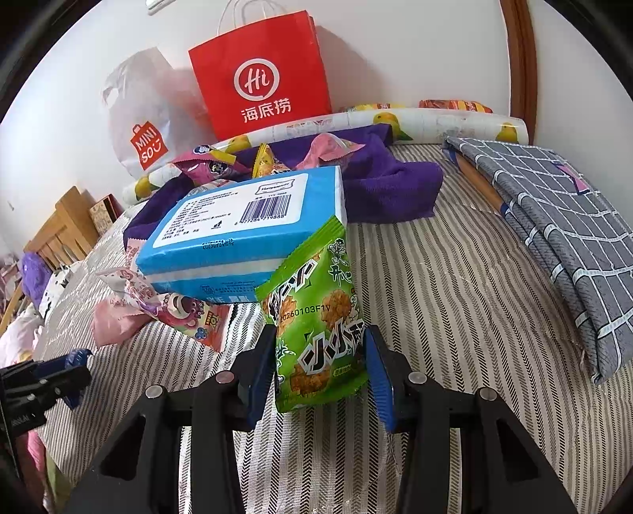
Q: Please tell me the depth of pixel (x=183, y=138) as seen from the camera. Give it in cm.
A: 38.0
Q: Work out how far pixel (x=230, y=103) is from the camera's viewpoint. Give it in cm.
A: 35.2
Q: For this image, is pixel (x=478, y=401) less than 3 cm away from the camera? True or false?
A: false
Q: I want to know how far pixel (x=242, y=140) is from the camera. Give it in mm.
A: 356
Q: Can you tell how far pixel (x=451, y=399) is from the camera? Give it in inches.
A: 2.6
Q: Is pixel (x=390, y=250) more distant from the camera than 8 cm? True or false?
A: true
